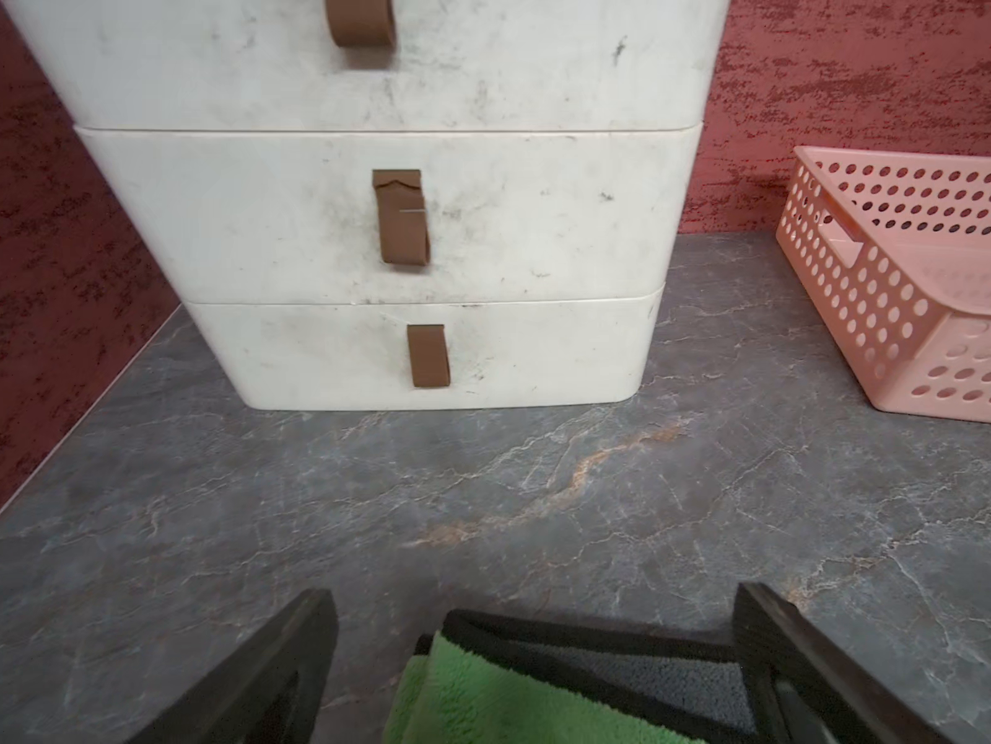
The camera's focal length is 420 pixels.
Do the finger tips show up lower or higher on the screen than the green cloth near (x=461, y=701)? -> higher
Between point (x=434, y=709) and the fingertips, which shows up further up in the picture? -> the fingertips
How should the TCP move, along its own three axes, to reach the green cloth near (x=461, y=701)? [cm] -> 2.4 centimeters left / 6.2 centimeters down / 1.2 centimeters forward
